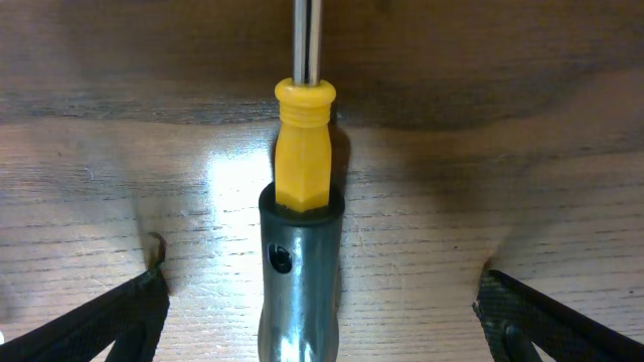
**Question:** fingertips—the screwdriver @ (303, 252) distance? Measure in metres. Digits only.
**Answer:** 0.035

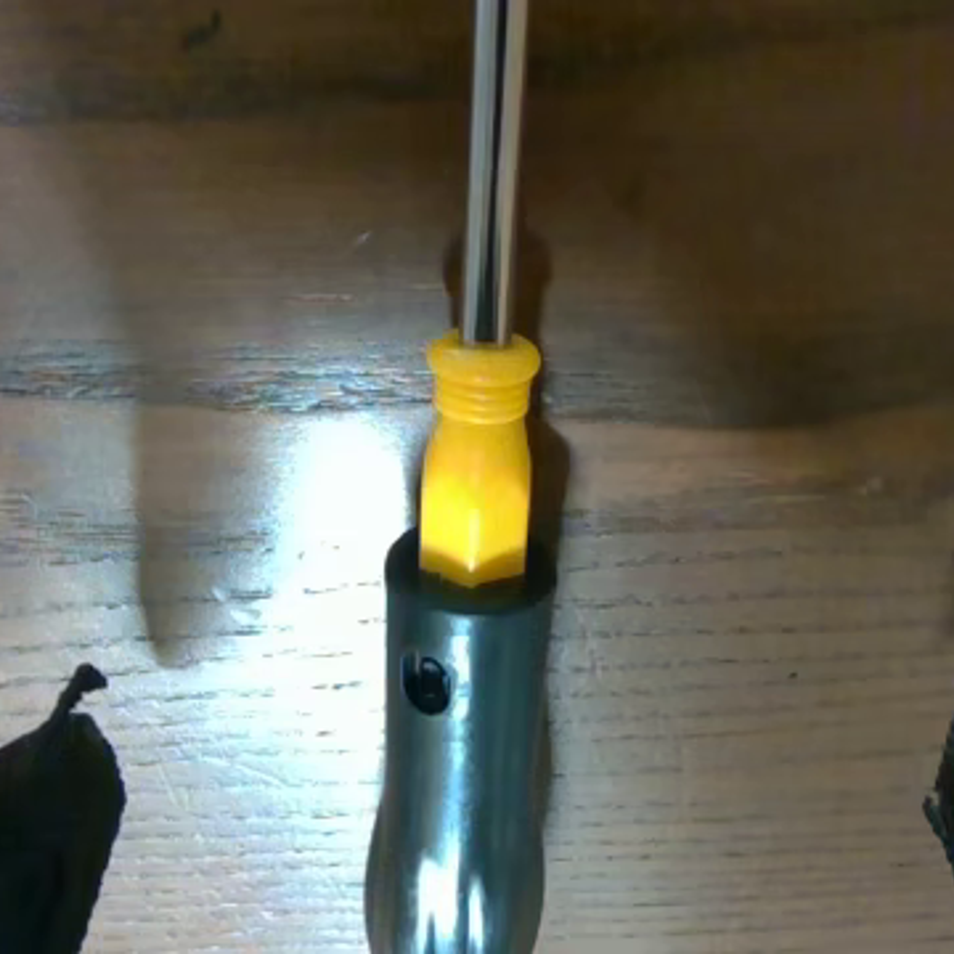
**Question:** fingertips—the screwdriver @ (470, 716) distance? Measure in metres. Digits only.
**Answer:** 0.012

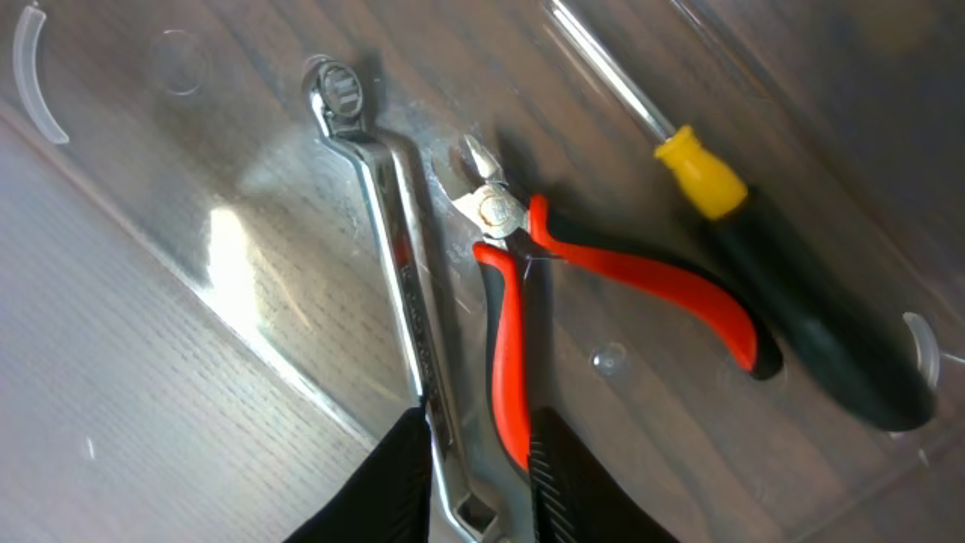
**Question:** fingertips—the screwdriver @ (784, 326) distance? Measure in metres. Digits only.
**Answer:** 0.093

